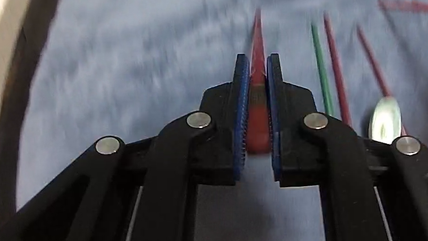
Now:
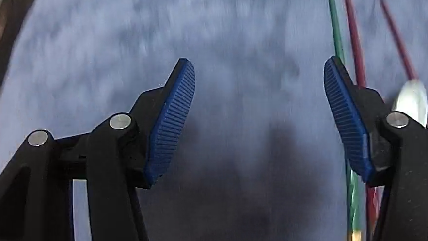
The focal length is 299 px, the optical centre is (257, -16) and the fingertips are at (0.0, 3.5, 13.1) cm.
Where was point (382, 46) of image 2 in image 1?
[360, 69]
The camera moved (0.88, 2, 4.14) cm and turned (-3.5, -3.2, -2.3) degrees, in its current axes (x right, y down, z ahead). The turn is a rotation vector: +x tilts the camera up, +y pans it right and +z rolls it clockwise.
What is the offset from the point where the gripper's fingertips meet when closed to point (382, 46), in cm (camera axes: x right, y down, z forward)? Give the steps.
Same point in image 1: (360, 69)
Lens distortion: too large to triangulate
Depth by eye ~ 23.0 cm
Right of the camera ~ 10.4 cm
Down from the camera ~ 5.2 cm
Offset = (right, down, depth) - fingertips = (10.4, 5.2, 23.0) - (0.0, 3.5, 13.1) = (10.4, 1.7, 9.9) cm
Between the fingers? no
